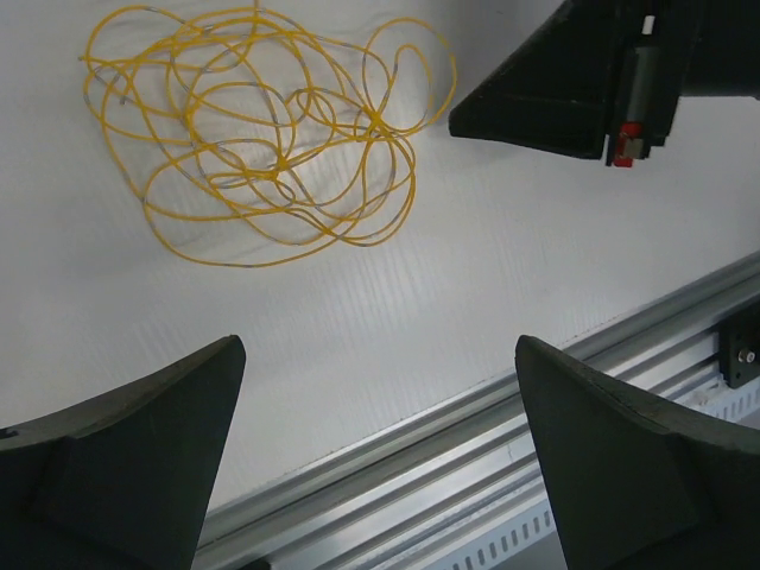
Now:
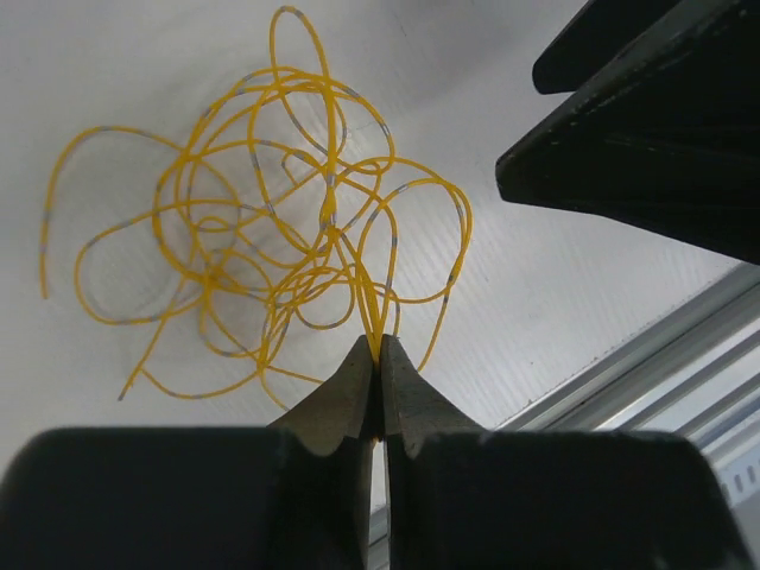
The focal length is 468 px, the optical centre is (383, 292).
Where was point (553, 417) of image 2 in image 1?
hidden
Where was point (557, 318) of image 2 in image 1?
[560, 297]
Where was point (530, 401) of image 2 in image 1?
hidden
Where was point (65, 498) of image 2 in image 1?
on the gripper
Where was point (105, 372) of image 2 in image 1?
[239, 252]
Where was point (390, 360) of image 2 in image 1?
on the gripper
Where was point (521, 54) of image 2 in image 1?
hidden
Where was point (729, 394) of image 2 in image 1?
[656, 387]
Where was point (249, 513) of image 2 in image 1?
on the gripper
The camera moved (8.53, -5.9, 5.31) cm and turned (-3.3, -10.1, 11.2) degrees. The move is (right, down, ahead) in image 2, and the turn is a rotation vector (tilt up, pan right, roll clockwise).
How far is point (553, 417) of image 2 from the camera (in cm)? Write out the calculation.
Match in image 1: hidden, so can't triangulate
Estimated depth ≈ 26.8 cm
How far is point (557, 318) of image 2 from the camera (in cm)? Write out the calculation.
Match in image 1: (560, 297)
Lens distortion: small
Corrected for the turn = (560, 297) rotated by (3.3, 10.1, -11.2) degrees = (657, 223)
Shift in x = 657 − 557 = 100 px
Pixels from centre = 657 − 383 = 274 px
Depth = (focal length × move right − pixels from centre × move ahead) ÷ shift = (468 × 8.53 − 274 × 5.31) ÷ 100 = (3992.04 − 1454.94) ÷ 100 = 2537.1 ÷ 100 = 25.4 cm
